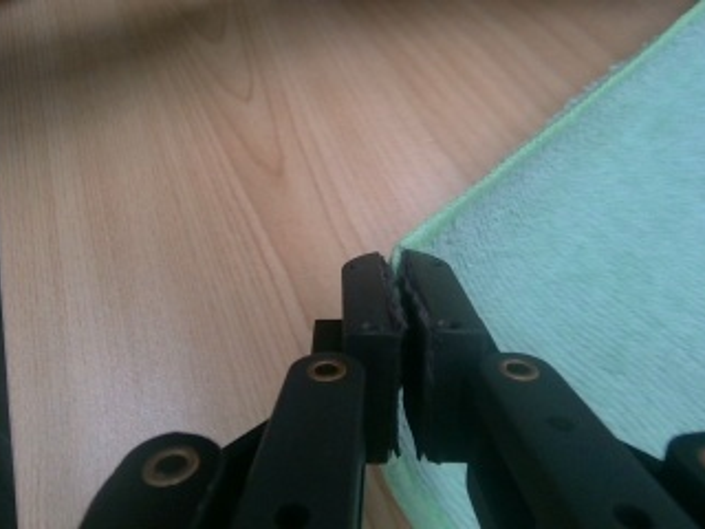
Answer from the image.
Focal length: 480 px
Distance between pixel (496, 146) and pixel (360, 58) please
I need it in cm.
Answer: about 6.7 centimetres
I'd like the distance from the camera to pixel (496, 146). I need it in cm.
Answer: about 16.2 centimetres
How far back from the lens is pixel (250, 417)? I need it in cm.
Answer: about 12.9 centimetres
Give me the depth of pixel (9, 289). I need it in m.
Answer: about 0.155 metres
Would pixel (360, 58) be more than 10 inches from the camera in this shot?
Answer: nope
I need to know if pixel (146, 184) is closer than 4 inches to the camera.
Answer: nope
